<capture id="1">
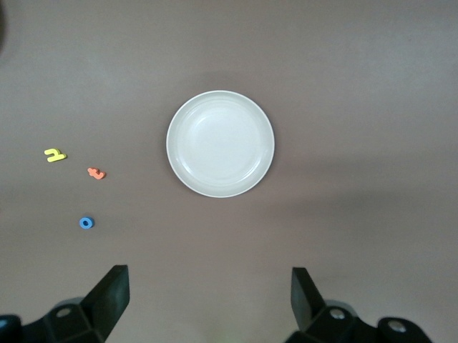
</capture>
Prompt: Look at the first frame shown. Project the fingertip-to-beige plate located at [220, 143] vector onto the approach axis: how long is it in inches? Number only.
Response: 14.8

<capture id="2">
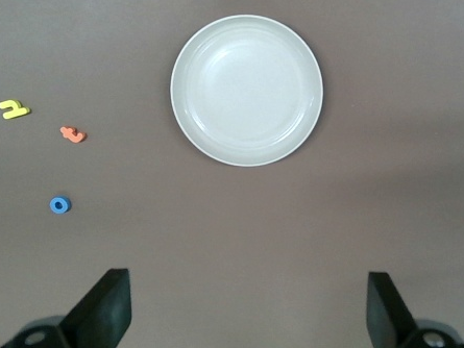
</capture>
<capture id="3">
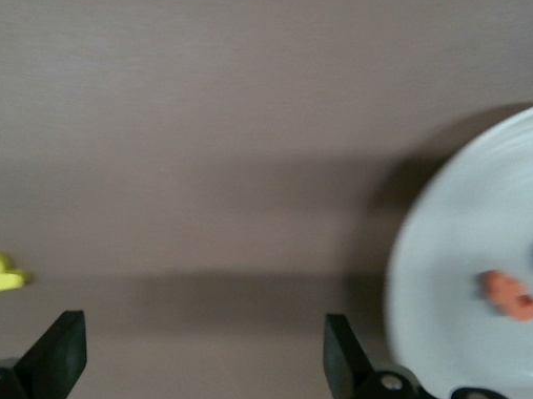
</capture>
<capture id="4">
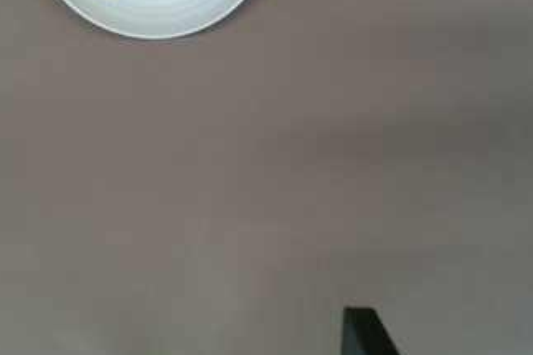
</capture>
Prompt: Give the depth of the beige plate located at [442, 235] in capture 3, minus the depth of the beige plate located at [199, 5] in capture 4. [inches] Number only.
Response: -12.5

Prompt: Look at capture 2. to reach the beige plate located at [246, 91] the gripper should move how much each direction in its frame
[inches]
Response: left by 1.1 / up by 2.9 / forward by 15.5

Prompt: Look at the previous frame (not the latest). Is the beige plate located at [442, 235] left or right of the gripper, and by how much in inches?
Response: right by 4.8

